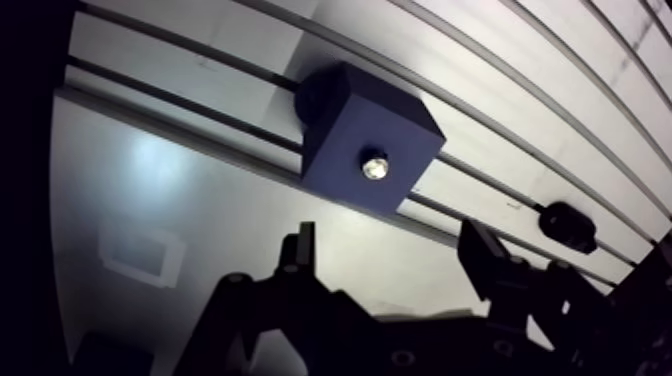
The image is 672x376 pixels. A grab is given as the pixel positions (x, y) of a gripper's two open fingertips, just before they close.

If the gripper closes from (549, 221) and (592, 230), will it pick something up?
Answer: No

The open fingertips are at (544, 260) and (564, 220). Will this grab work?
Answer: No

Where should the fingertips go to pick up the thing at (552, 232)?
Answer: [[554, 244], [583, 208]]

